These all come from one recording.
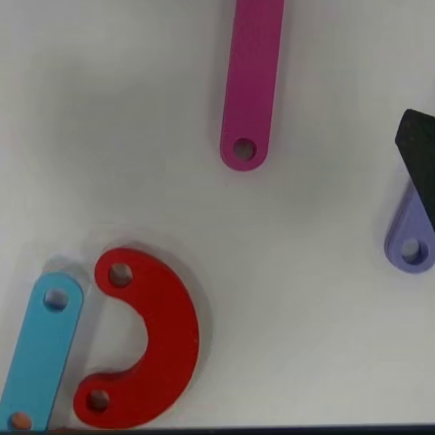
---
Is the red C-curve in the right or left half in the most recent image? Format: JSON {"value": "left"}
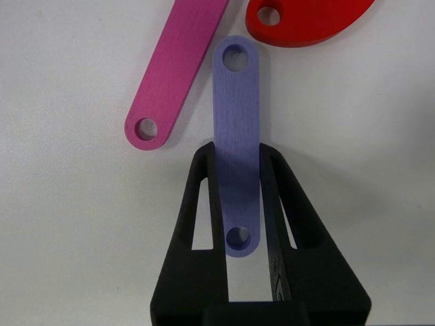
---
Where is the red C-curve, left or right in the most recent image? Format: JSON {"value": "right"}
